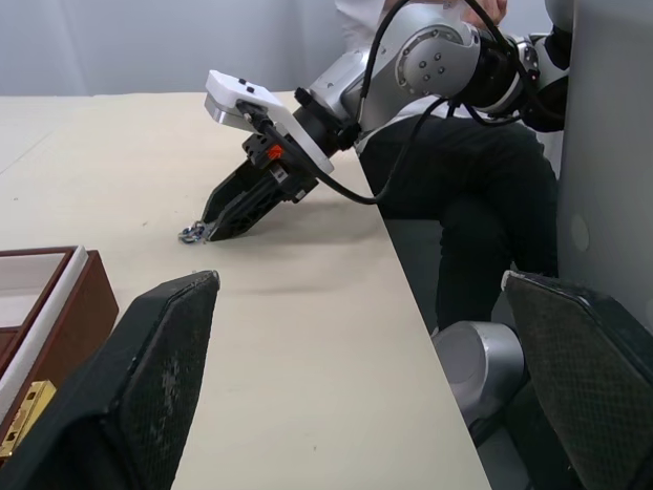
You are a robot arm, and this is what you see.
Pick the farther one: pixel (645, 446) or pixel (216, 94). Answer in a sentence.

Depth comparison of pixel (645, 446) and pixel (216, 94): the farther is pixel (216, 94).

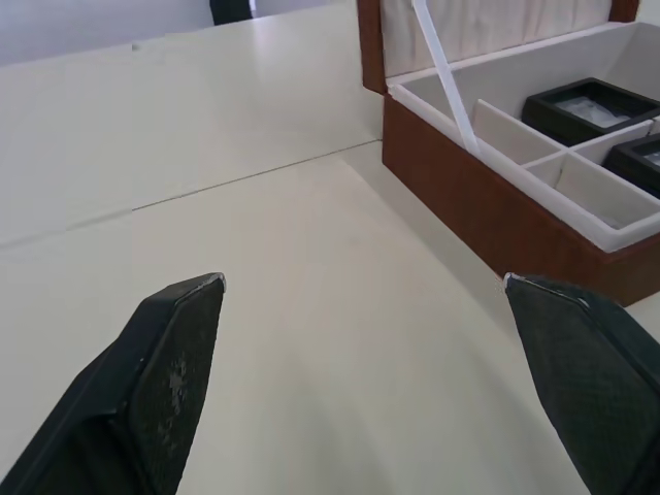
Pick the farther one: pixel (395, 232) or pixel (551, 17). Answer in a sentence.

Depth comparison of pixel (395, 232) and pixel (551, 17): the farther is pixel (551, 17).

